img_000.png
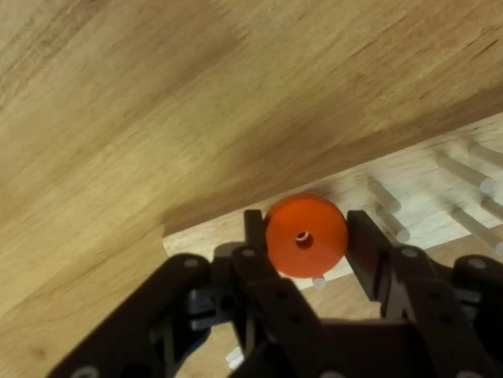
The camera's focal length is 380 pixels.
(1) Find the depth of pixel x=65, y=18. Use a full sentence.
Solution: The distance from the camera to pixel x=65, y=18 is 17.3 centimetres.
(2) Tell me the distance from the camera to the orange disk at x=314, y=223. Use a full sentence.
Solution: Relative to the camera, the orange disk at x=314, y=223 sits at a depth of 16.3 centimetres.
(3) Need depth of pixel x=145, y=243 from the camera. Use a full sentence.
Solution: In this image, the depth of pixel x=145, y=243 is roughly 20.8 centimetres.
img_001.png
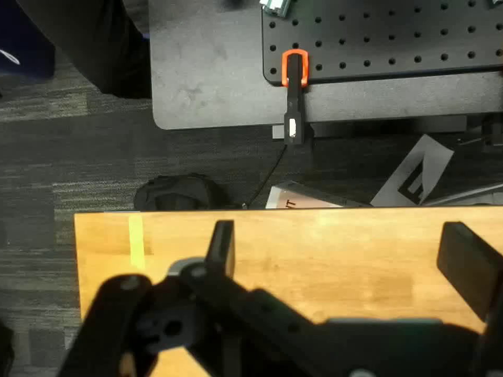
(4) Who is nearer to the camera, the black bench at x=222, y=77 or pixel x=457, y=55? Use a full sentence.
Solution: Between the black bench at x=222, y=77 and pixel x=457, y=55, the lens is nearest to pixel x=457, y=55.
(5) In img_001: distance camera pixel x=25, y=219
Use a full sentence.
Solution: Relative to the camera, pixel x=25, y=219 sits at a depth of 170.9 centimetres.
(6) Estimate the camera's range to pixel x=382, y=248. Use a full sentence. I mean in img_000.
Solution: The camera depth at pixel x=382, y=248 is 13.4 centimetres.
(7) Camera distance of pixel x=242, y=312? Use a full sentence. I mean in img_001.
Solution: The image puts pixel x=242, y=312 at a depth of 9.0 centimetres.
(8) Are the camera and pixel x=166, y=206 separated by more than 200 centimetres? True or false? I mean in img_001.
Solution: false
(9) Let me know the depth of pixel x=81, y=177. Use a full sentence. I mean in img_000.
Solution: The camera depth at pixel x=81, y=177 is 19.6 centimetres.
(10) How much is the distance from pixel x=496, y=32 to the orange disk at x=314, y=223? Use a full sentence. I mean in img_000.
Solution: Measured point to point, pixel x=496, y=32 and the orange disk at x=314, y=223 are 11.8 centimetres apart.
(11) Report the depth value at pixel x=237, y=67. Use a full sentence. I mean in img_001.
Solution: The distance from the camera to pixel x=237, y=67 is 47.6 centimetres.
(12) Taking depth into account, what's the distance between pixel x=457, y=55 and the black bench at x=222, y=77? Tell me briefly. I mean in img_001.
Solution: Straight-line distance, pixel x=457, y=55 to the black bench at x=222, y=77: 26.6 centimetres.
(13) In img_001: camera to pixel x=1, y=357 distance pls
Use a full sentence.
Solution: From where the picture was taken, pixel x=1, y=357 is about 173.2 centimetres away.
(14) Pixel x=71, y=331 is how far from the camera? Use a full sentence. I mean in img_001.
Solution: The depth of pixel x=71, y=331 is 168.5 centimetres.
